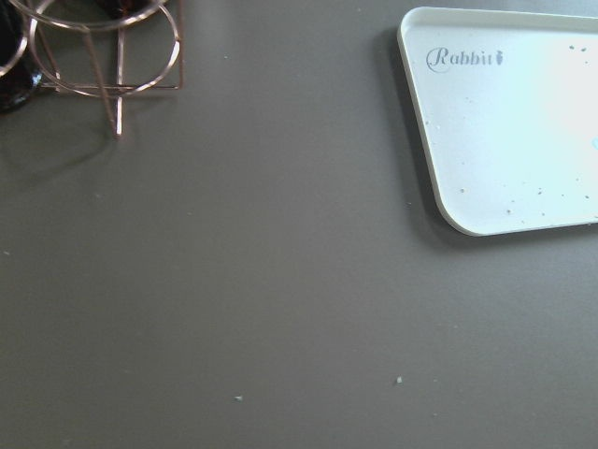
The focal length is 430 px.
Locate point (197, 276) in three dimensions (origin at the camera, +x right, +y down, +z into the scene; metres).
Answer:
(-0.069, 0.034, 0.296)

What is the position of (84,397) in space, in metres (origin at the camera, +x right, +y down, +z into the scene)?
(-0.128, 0.101, 0.259)

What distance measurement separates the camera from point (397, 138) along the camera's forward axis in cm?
36.9

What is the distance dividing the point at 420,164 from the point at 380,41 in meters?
0.122

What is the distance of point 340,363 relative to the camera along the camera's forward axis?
30.2 cm

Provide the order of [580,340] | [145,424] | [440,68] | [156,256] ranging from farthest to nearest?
[440,68] > [580,340] > [156,256] > [145,424]

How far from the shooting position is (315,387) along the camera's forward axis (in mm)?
294

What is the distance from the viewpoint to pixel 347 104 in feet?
1.202

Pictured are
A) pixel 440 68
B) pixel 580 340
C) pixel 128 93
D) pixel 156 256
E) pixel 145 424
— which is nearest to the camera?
pixel 145 424

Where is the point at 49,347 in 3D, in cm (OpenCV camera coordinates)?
(-15.1, 7.3, 26.2)

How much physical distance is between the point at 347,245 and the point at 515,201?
0.163 meters

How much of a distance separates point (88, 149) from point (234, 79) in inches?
4.82

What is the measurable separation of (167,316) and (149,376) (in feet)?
0.124

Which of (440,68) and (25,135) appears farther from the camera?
(440,68)

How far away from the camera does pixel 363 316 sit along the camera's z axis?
316mm

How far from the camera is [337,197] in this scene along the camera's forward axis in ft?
1.111

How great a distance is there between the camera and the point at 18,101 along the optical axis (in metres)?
0.293

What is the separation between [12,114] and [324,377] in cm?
27.9

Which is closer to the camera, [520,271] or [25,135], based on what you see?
[25,135]

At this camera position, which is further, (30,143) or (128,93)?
(128,93)

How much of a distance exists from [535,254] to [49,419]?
376 millimetres

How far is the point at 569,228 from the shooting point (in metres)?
0.385

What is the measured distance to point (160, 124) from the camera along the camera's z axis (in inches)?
12.64
